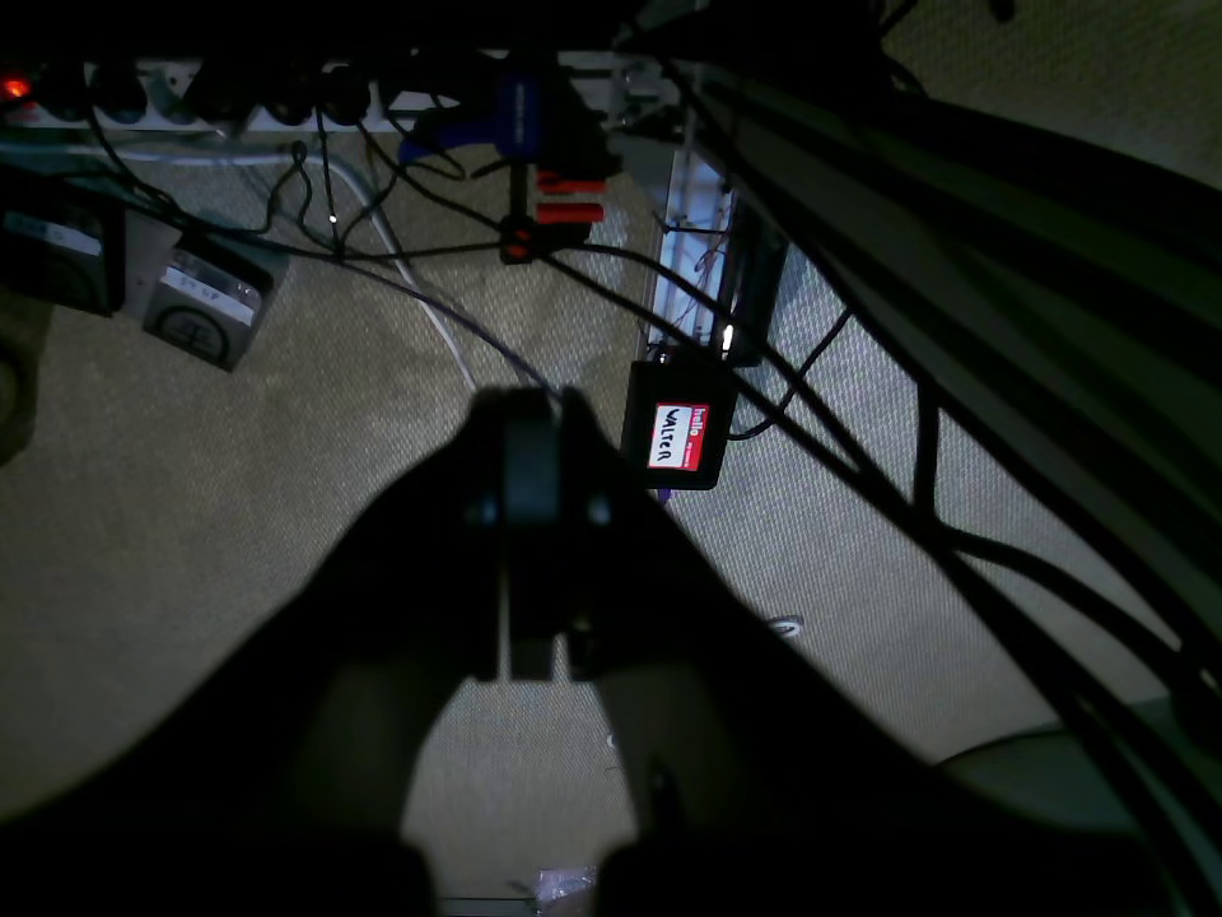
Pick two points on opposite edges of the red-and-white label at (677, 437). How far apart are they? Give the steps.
True size ≈ 6.8 cm
Endpoints: (673, 469), (683, 402)
Apparent size = √((683 - 673)² + (469 - 402)²) = 68 px
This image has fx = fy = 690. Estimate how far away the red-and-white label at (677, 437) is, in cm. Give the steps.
Depth = focal length · true size / apparent size = 690 · 6.8 / 68 = 69.0 cm
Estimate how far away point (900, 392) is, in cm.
73.3
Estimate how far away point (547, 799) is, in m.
1.165
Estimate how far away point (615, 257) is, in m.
0.648
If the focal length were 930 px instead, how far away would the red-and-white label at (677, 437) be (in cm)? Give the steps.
Depth = focal length · true size / apparent size = 930 · 6.8 / 68 = 93.0 cm
